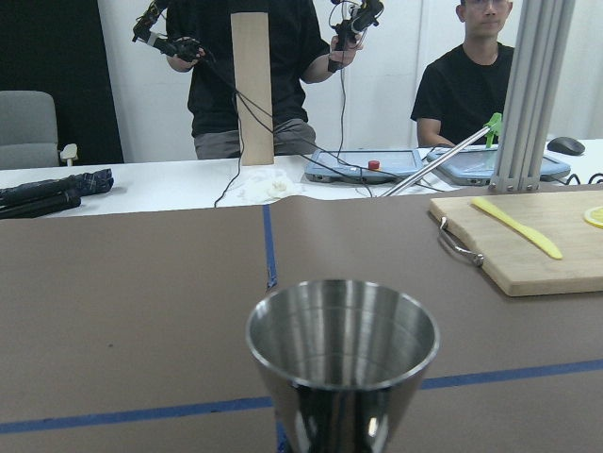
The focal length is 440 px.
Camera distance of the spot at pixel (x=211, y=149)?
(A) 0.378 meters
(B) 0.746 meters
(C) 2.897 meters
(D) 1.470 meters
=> (D)
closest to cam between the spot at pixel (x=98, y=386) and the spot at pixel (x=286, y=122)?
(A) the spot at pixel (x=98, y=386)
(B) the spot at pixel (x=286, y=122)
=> (A)
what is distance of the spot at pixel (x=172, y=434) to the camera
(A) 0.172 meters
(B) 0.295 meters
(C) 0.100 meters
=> (B)
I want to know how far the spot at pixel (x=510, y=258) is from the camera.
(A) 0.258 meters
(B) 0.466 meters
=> (B)
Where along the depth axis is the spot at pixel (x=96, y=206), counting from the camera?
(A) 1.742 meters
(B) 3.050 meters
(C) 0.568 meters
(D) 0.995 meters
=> (D)
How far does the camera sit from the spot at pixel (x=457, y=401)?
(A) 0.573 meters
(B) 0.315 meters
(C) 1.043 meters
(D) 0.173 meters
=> (B)
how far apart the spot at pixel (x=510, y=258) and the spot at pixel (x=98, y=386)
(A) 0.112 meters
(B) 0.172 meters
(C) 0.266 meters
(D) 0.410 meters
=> (D)
